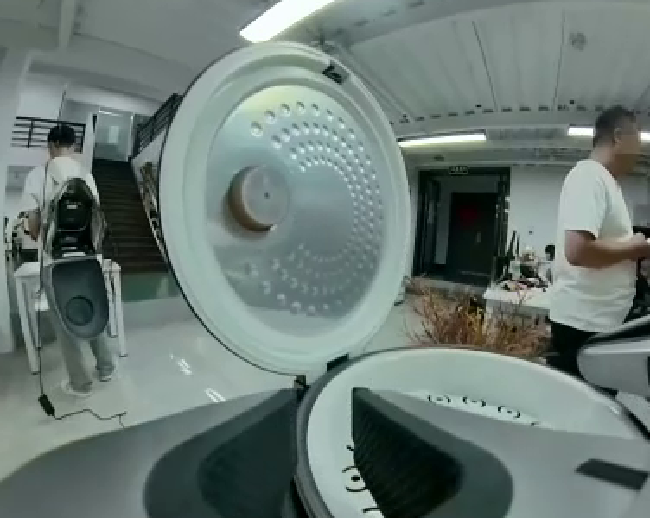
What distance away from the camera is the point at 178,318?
9.177ft

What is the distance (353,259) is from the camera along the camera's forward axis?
0.823 feet

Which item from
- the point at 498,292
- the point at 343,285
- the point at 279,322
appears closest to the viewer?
the point at 279,322

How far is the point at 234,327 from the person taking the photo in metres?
0.147

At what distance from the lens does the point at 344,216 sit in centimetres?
23.9

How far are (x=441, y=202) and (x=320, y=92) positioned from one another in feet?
18.336

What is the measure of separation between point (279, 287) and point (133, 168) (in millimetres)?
8144

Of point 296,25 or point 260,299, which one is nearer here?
point 260,299

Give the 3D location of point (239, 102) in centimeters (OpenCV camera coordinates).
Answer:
(-5.5, -10.1, 14.9)

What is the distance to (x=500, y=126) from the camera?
2.790 m

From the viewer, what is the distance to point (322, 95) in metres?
0.205

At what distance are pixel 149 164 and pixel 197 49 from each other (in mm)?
4524

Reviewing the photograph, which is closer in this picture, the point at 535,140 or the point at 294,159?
the point at 294,159

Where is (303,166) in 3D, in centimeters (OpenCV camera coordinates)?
(-1.7, -7.3, 19.8)

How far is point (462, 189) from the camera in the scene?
4.833m

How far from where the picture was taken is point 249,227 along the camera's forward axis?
0.538 feet

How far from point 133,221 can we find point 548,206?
805.6cm

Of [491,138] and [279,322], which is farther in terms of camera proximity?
[491,138]

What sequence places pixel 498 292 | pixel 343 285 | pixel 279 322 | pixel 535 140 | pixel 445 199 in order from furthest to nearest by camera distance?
pixel 445 199 → pixel 535 140 → pixel 498 292 → pixel 343 285 → pixel 279 322

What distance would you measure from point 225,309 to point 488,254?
5551 mm

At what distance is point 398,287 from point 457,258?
545.4cm

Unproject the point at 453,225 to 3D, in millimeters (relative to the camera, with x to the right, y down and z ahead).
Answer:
(2646, -703, 5034)

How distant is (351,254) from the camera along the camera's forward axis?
24.9 centimetres
